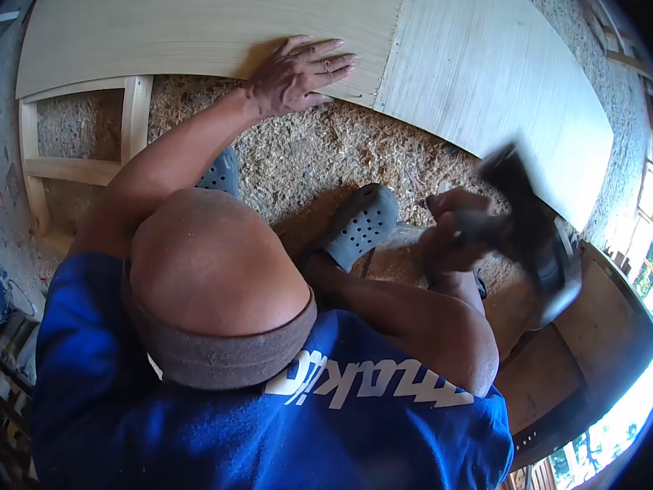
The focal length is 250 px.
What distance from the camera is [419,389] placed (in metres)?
0.167

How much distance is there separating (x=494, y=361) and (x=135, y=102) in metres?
0.637

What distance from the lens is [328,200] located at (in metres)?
0.529

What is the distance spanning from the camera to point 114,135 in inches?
14.59

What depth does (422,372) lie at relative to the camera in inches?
6.99

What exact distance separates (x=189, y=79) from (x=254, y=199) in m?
0.290

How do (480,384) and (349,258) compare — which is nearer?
(480,384)

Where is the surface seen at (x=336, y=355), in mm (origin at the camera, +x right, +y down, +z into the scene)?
(11, 102, 216)

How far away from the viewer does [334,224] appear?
54.8 cm

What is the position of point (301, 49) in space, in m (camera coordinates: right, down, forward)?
(-0.029, -0.288, 0.287)

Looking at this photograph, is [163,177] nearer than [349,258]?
Yes

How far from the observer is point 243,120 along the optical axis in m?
0.284

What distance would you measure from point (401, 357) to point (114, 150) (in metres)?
0.667

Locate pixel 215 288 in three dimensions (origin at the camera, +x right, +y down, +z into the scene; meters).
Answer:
(-0.048, 0.019, 0.100)

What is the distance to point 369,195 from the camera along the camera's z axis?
0.490 meters

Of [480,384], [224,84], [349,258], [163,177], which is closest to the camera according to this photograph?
[480,384]

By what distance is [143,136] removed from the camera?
37.1 cm

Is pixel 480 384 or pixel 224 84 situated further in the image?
pixel 224 84

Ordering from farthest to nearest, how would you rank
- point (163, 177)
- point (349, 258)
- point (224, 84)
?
point (349, 258) → point (224, 84) → point (163, 177)

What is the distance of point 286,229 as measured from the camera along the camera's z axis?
1.835ft

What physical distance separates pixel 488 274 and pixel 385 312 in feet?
2.118

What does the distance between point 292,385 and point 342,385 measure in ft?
0.287

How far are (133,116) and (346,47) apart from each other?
395 mm
